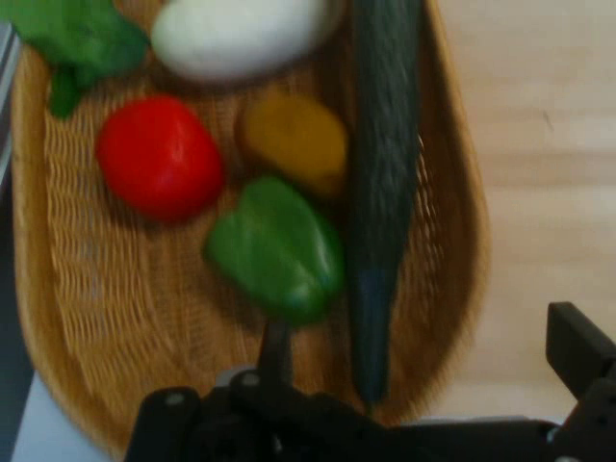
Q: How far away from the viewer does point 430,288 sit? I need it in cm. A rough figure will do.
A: The camera is 35cm from point 430,288.
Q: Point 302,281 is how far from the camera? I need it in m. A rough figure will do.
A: 0.31m, roughly.
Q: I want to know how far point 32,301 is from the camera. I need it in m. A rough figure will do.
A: Roughly 0.33m from the viewpoint.
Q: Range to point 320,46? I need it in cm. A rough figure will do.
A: Looks like 40cm.
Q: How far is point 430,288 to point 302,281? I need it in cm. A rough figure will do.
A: Roughly 9cm in a straight line.
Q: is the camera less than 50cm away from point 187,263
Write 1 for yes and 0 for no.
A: 1
